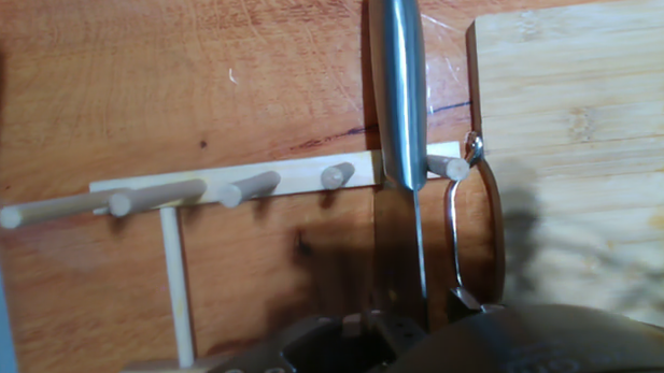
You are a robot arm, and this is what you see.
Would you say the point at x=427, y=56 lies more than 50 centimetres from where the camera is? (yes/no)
no
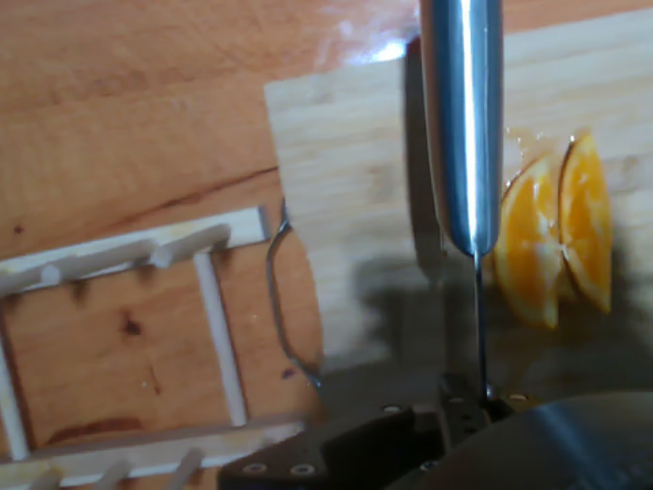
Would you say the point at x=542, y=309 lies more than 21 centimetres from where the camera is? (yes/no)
yes
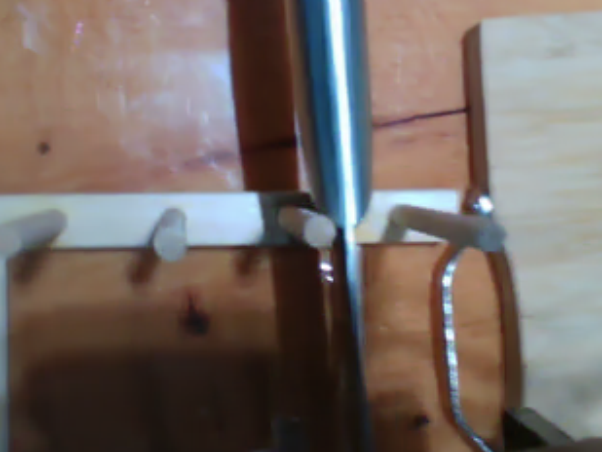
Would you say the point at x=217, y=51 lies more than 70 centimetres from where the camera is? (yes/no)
no
